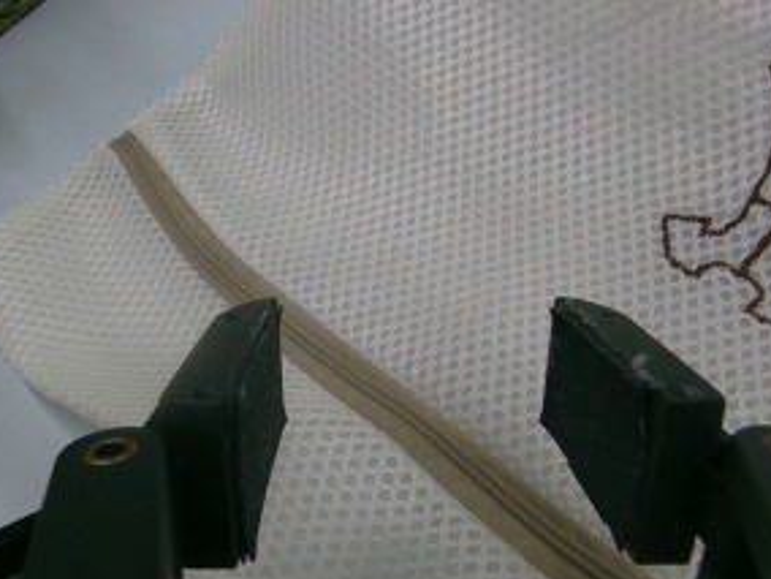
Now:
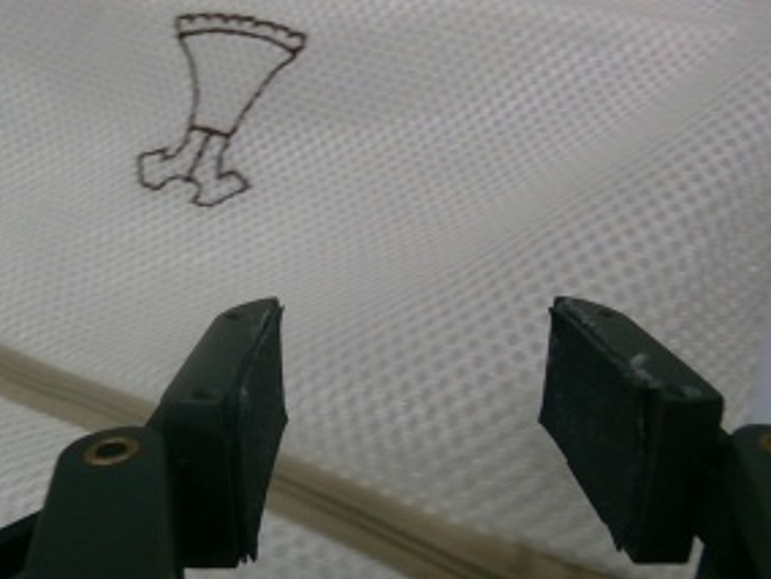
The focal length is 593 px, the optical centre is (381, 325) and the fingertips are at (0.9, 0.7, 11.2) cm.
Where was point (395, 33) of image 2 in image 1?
out of view
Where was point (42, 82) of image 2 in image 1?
[540, 80]
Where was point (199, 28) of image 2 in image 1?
out of view
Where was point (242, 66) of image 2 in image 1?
out of view
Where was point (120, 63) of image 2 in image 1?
[666, 82]
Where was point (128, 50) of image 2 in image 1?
[686, 67]
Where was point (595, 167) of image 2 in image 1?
out of view
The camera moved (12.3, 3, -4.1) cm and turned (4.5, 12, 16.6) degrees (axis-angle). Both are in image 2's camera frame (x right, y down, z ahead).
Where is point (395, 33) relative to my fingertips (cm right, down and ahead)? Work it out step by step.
In image 1: out of view, so can't triangulate
Depth ~ 20.5 cm
Right of the camera = (x - centre x) * depth / focal length = (395 - 381) * 20.5 / 593 = 0.5 cm
Down from the camera = (y - centre y) * depth / focal length = (33 - 325) * 20.5 / 593 = -10.1 cm
Offset = (right, down, depth) - fingertips = (0.5, -10.1, 20.5) - (0.9, 0.7, 11.2) = (-0.4, -10.8, 9.3) cm
Between the fingers? no
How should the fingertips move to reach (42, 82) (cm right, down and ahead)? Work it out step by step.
In image 1: (540, 80)
Lens distortion: small
Corrected for the turn = (540, 80) rotated by (-4.5, -12, -16.6) degrees = (346, 121)
Parallax in x = 346 - 42 = 304 px
Pixels from centre = 346 - 381 = -35 px
Depth = (focal length * move right - pixels from centre * move ahead) / parallax = (593 * 12.3 - (-35) * (-4.1)) / 304 = (7293.9 - 143.5) / 304 = 7150.4 / 304 = 23.5 cm
Right of the camera ~ -13.6 cm
Down from the camera ~ -9.7 cm
Offset = (right, down, depth) - fingertips = (-13.6, -9.7, 23.5) - (0.9, 0.7, 11.2) = (-14.5, -10.4, 12.3) cm
Between the fingers? no
